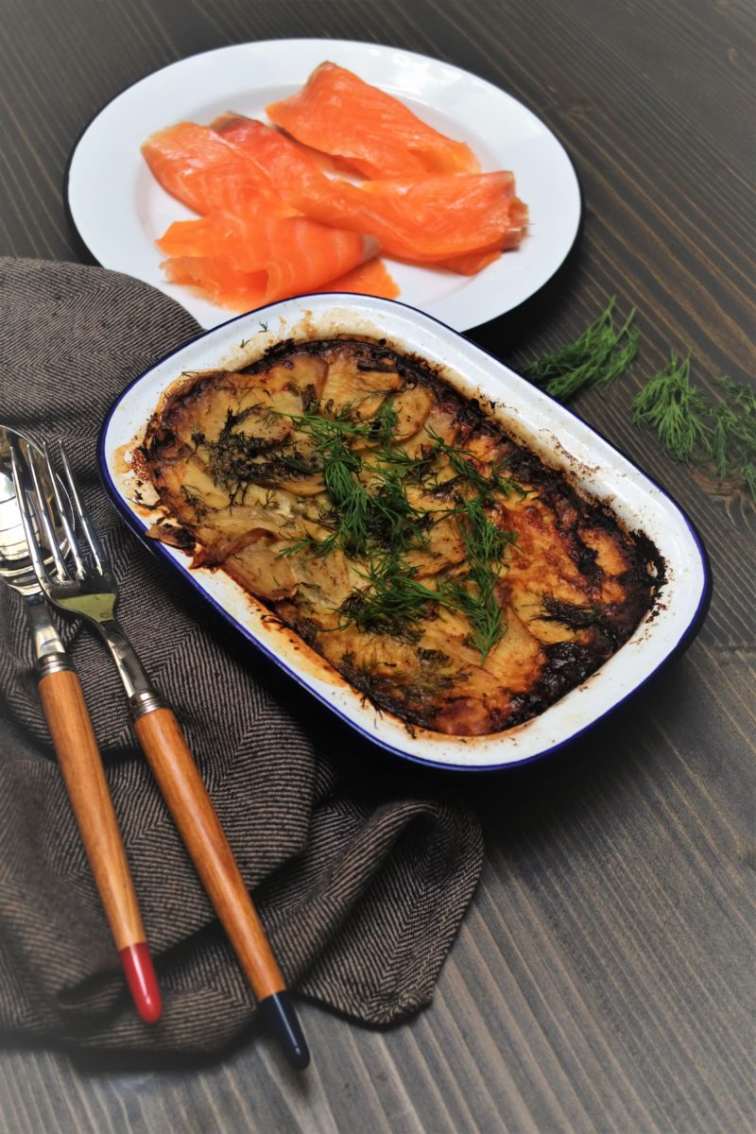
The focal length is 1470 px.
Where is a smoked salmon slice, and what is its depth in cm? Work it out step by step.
Pixel: (390, 202)
Opposite edges: (214, 131), (519, 238)
Size in pixels = √((519 − 214)² + (238 − 131)²) = 323 px
True size ≈ 12.5 cm
Depth = focal length × true size / size in pixels = 1470 × 12.5 / 323 = 56.9 cm
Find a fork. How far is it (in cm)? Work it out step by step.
Pixel: (158, 742)
Opposite edges: (30, 452), (307, 1064)
Size in pixels = √((307 − 30)² + (1064 − 452)²) = 672 px
True size ≈ 18.3 cm
Depth = focal length × true size / size in pixels = 1470 × 18.3 / 672 = 40.0 cm
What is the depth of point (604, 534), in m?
0.446
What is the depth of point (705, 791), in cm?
45.0
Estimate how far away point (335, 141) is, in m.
0.599
